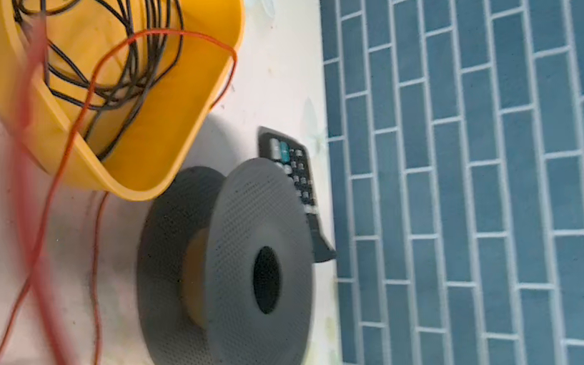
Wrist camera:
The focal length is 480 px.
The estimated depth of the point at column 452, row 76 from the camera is 794mm.
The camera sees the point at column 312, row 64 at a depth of 757mm.
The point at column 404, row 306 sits 800mm from the camera.
